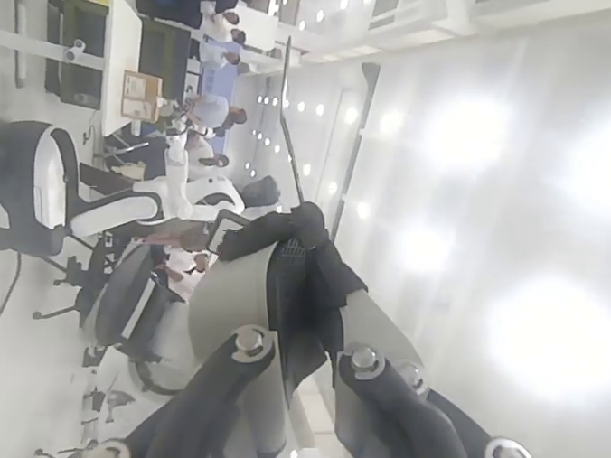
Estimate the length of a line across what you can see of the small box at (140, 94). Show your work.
Real size ≈ 23.7 cm
Edges: (137, 119), (143, 74)
Size in the image = √((143 − 137)² + (119 − 74)²) = 45 px
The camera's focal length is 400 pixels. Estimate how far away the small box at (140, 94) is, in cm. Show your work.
Depth = focal length × real size / size in the image = 400 × 23.7 / 45 = 210.7 cm
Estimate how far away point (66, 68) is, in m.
2.765
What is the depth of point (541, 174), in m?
4.433
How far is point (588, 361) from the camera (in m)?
3.975
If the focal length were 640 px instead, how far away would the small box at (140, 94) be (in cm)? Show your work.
Depth = focal length × real size / size in the image = 640 × 23.7 / 45 = 337.1 cm
